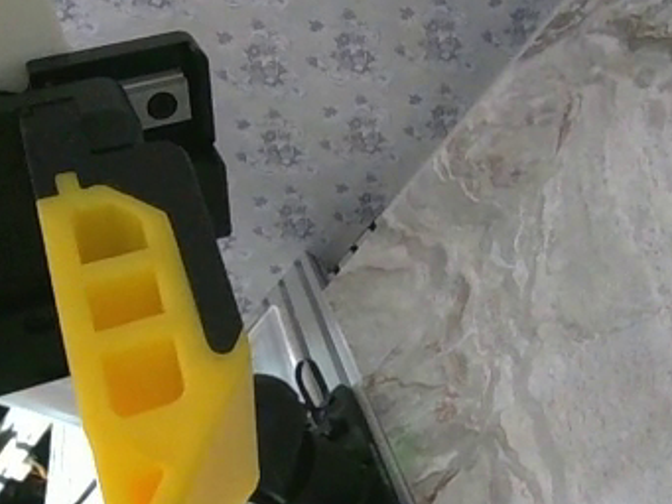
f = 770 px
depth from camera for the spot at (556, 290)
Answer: 54.2 centimetres
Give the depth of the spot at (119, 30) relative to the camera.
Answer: 67.8 centimetres
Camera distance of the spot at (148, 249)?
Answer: 11.7 centimetres
